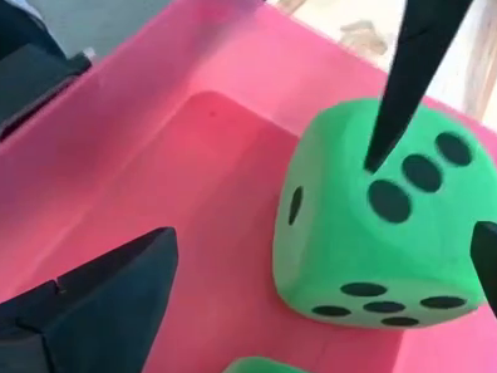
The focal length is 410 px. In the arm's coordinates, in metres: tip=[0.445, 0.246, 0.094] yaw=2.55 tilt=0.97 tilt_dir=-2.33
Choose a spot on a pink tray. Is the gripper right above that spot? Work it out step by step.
Pink tray: pixel (156, 150)
Going straight down, the gripper lands at: (271, 334)
Gap right in the picture: about -0.066 m
Gap up in the picture: about 0.089 m
Picture right, in the arm's axes = (cos(yaw), sin(yaw)) = (cos(2.55), sin(2.55)) = (-0.830, 0.558)
Picture up, in the arm's axes = (-sin(yaw), cos(yaw)) = (-0.558, -0.830)
Move = gap right * picture right + gap up * picture up = -0.066 * (-0.830, 0.558) + 0.089 * (-0.558, -0.830) = (0.005, -0.111) m
New position = tip + move = (0.445, 0.246) + (0.005, -0.111) = (0.450, 0.135) m
Length of the move = sqrt(0.005^2 + (-0.111)^2) = 0.111 m
Lined up (within 0.02 m)? 0.111 >= 0.02, so no
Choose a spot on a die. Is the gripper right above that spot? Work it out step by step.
Die: pixel (374, 270)
Going straight down, the gripper lands at: (271, 334)
Gap right in the picture: about 0.021 m
Gap up in the picture: about 0.006 m
Picture right, in the arm's axes = (cos(yaw), sin(yaw)) = (cos(2.55), sin(2.55)) = (-0.830, 0.558)
Picture up, in the arm's axes = (-sin(yaw), cos(yaw)) = (-0.558, -0.830)
Move = gap right * picture right + gap up * picture up = 0.021 * (-0.830, 0.558) + 0.006 * (-0.558, -0.830) = (-0.021, 0.007) m
New position = tip + move = (0.445, 0.246) + (-0.021, 0.007) = (0.424, 0.253) m
Length of the move = sqrt((-0.021)^2 + 0.007^2) = 0.022 m
Lined up (within 0.02 m)? 0.022 >= 0.02, so no
